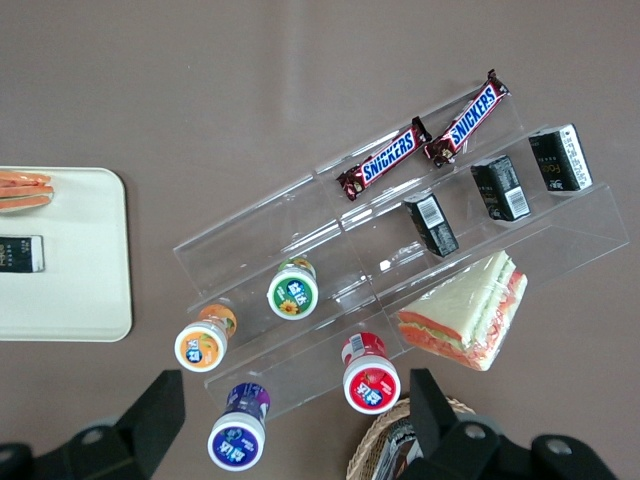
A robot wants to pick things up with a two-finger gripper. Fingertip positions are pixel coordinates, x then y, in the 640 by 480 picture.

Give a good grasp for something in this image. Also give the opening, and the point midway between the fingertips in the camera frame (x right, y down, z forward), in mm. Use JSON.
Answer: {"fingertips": [[264, 279], [325, 297]], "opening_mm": 75, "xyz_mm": [-35, 57, 453]}

